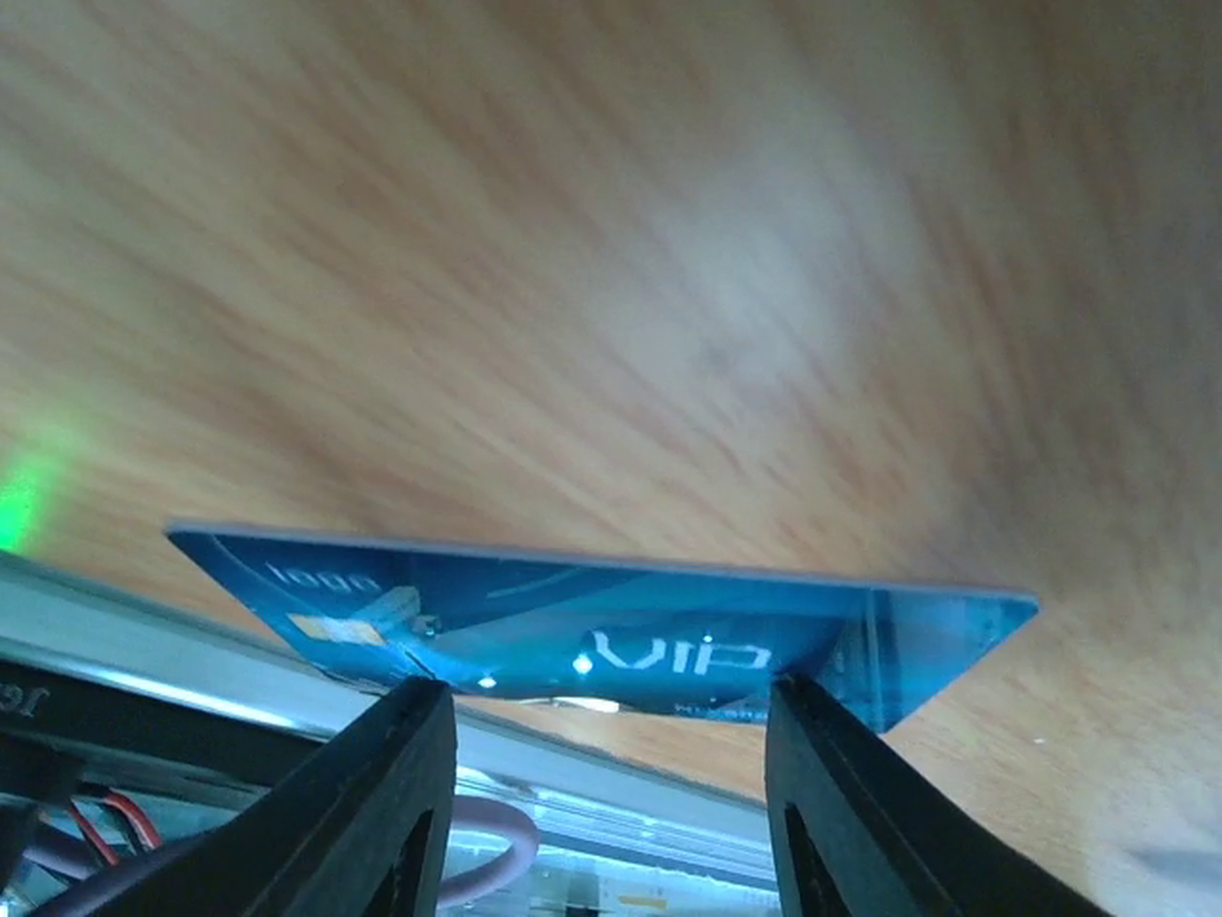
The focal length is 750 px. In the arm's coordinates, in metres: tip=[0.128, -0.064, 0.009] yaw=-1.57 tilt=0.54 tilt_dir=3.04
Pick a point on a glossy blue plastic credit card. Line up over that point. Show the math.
Glossy blue plastic credit card: pixel (516, 625)
Going straight down, the gripper lands at: (613, 667)
Offset right in the picture ≈ -0.011 m
Offset up in the picture ≈ 0.013 m
Picture right, in the arm's axes = (cos(yaw), sin(yaw)) = (cos(-1.57), sin(-1.57)) = (0.001, -1.000)
Picture up, in the arm's axes = (-sin(yaw), cos(yaw)) = (1.000, 0.001)
Move = offset right * picture right + offset up * picture up = -0.011 * (0.001, -1.000) + 0.013 * (1.000, 0.001) = (0.013, 0.011) m
New position = tip + move = (0.128, -0.064) + (0.013, 0.011) = (0.141, -0.053) m
Length of the move = sqrt(0.013^2 + 0.011^2) = 0.017 m
Lined up before moving (within 0.02 m)? 0.017 < 0.02, so yes
